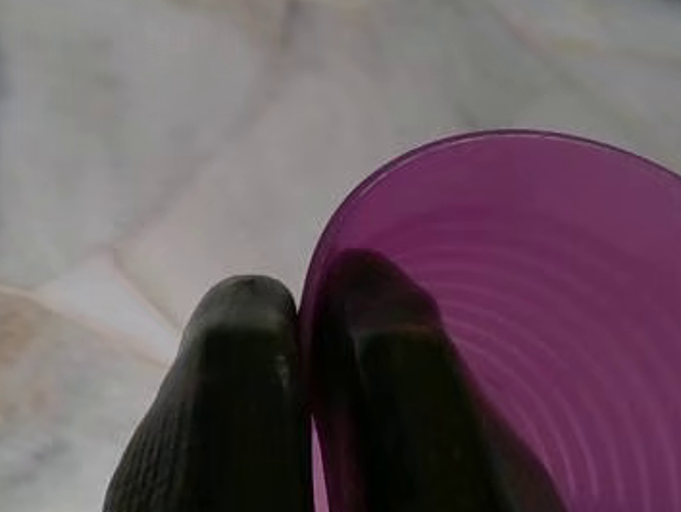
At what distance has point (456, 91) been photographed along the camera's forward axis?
2.327 ft

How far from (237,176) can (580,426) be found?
598 mm

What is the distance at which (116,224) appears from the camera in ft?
2.36

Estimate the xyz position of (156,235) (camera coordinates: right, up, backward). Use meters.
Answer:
(-0.171, 0.018, -0.712)

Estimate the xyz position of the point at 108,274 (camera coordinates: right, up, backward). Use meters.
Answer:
(-0.217, -0.018, -0.711)

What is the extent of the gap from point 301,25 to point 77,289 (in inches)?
12.93

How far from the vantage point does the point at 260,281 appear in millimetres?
89

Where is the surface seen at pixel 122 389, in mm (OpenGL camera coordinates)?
(-200, -123, -697)

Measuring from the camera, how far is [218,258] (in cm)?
70.2

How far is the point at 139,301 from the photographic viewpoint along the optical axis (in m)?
0.70

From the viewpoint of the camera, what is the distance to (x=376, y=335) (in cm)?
7.5

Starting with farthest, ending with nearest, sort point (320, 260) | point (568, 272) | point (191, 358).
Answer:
point (568, 272) → point (320, 260) → point (191, 358)

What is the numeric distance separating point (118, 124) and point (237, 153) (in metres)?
0.13

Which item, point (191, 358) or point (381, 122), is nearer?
point (191, 358)

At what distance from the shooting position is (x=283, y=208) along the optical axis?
702 mm

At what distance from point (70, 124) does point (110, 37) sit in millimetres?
98

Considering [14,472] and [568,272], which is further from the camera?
[14,472]

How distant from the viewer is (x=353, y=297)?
3.28 inches

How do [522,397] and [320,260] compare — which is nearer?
[320,260]

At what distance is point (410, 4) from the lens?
0.74 metres

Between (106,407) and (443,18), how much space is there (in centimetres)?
47.3

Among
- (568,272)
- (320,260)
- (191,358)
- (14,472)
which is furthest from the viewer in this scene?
(14,472)

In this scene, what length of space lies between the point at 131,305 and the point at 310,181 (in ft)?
0.65
